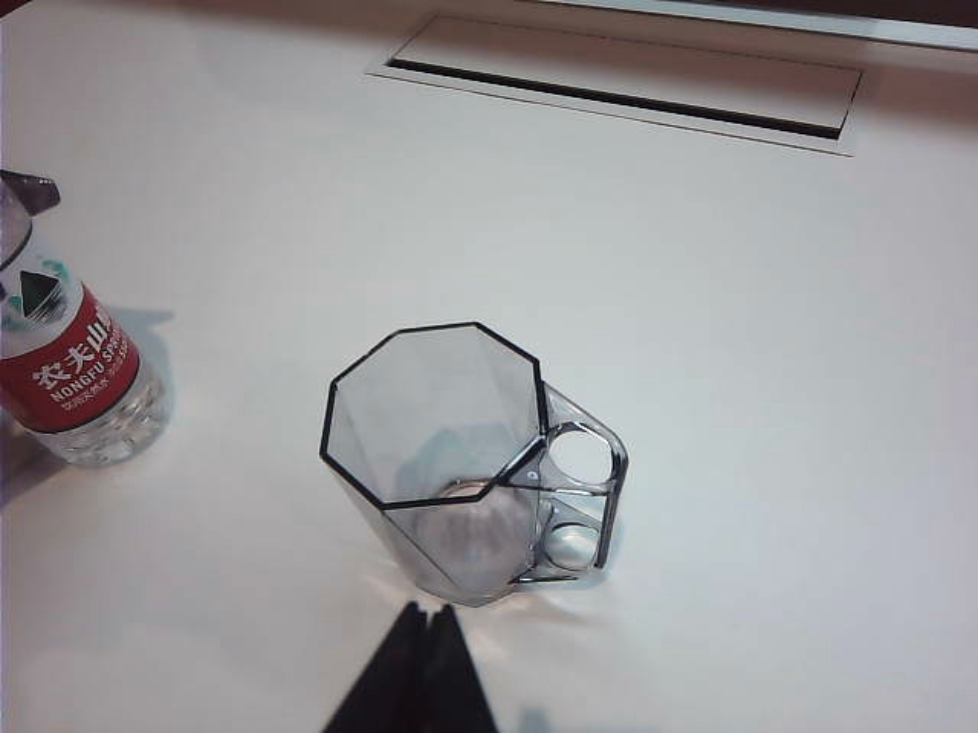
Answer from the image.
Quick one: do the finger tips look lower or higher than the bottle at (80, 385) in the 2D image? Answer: lower
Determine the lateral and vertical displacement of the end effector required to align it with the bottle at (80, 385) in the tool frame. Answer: 7.4in left; 3.7in down
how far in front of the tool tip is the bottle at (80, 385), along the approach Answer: 8.0in
